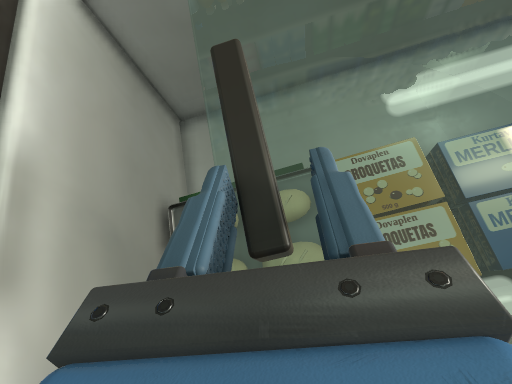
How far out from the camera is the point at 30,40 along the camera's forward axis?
1.076ft

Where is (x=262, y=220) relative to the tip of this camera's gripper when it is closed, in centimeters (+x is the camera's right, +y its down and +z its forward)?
(-0.5, 2.3, -0.5)

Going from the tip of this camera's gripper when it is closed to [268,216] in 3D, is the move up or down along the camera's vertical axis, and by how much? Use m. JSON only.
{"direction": "down", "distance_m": 0.021}

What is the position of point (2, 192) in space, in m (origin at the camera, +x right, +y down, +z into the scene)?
(-0.237, 0.000, 0.251)

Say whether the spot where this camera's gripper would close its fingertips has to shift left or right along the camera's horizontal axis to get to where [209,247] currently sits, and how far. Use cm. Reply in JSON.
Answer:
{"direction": "left", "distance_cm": 2.5}

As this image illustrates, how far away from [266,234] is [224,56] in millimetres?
133

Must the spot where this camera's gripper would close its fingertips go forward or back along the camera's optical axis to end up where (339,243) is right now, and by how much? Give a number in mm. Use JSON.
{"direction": "back", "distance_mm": 70}

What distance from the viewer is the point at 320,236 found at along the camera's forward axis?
12.0 cm

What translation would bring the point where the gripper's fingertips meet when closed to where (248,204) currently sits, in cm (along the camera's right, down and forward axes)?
(-1.3, 1.5, 0.0)

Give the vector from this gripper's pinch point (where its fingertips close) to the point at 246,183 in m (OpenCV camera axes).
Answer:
(-0.014, 0.003, 0.004)

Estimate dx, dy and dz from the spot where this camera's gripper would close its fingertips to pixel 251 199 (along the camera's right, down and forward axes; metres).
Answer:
(-0.011, 0.012, 0.000)

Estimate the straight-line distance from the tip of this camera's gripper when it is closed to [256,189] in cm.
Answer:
1.1

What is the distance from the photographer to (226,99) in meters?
0.18

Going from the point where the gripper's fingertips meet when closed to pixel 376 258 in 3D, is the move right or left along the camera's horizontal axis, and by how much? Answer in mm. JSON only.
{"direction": "right", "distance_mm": 20}

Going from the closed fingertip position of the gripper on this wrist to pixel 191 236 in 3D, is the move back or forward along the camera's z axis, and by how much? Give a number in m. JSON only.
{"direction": "back", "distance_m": 0.053}

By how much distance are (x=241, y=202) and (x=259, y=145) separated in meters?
0.04

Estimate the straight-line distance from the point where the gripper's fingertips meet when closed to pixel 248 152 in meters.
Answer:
0.02

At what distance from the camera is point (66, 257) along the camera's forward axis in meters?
0.30

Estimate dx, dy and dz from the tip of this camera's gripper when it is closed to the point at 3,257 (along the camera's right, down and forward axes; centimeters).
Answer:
(-23.0, 6.5, 8.2)

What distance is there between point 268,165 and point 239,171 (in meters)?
0.02
